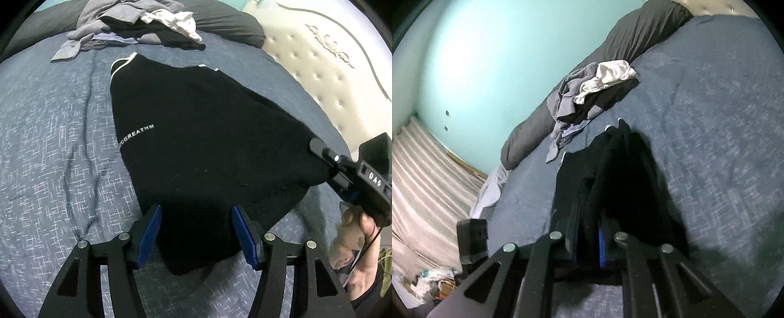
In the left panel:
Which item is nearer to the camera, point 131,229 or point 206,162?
point 131,229

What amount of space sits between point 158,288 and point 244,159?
16.4 centimetres

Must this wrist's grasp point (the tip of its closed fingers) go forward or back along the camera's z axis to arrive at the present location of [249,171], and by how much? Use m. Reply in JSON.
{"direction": "forward", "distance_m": 0.029}

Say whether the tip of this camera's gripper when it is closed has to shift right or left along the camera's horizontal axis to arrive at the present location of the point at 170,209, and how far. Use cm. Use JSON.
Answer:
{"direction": "left", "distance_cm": 2.3}

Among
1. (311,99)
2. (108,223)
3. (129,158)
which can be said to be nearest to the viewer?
(108,223)

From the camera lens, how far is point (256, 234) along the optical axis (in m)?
0.074

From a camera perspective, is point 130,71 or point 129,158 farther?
point 130,71

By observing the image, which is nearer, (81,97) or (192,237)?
(192,237)

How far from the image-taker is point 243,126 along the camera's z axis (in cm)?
18.2

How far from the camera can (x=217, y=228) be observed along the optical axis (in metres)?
0.130

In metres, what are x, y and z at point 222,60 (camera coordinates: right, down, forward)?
(0.083, -0.358, 0.410)

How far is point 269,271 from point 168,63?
379 millimetres

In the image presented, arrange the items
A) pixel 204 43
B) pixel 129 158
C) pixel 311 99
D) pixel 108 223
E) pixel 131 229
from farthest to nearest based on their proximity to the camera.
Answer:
pixel 311 99 → pixel 204 43 → pixel 129 158 → pixel 108 223 → pixel 131 229

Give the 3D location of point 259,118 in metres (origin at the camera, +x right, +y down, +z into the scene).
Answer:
(0.086, -0.068, 0.189)

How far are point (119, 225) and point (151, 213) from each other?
0.059 meters

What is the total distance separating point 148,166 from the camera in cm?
13.9

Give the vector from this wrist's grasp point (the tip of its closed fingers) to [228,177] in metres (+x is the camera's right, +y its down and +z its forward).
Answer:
(0.031, -0.025, 0.020)

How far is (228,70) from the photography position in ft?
1.249

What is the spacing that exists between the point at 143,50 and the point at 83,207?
1.229ft

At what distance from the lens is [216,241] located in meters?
0.128

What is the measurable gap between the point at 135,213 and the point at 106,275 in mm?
73

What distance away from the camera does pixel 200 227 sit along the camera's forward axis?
5.04 inches

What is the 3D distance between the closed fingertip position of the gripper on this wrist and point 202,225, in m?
0.018

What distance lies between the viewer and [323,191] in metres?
0.273

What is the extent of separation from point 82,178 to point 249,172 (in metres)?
0.180

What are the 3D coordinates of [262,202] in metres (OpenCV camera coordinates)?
(0.070, 0.038, 0.151)

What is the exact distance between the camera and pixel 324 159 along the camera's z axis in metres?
0.144
